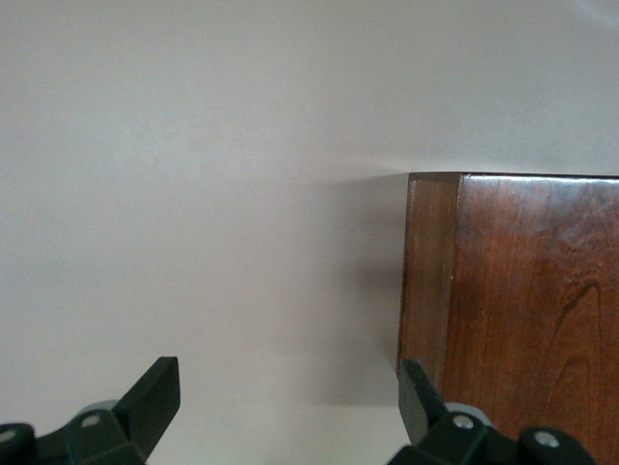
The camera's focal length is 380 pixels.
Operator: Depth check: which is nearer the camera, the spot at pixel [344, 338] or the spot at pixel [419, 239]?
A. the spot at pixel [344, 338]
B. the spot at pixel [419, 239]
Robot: B.
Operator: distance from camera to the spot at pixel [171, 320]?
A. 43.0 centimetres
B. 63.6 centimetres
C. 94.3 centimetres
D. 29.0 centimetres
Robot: B.
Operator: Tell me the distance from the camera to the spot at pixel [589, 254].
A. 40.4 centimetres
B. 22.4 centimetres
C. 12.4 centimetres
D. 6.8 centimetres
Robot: A.
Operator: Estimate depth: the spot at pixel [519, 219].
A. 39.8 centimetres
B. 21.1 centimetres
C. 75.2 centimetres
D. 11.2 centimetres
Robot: A.
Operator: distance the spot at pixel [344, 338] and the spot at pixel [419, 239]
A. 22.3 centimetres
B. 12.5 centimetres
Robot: A.
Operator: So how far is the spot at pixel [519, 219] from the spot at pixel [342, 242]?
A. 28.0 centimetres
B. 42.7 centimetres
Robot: A.
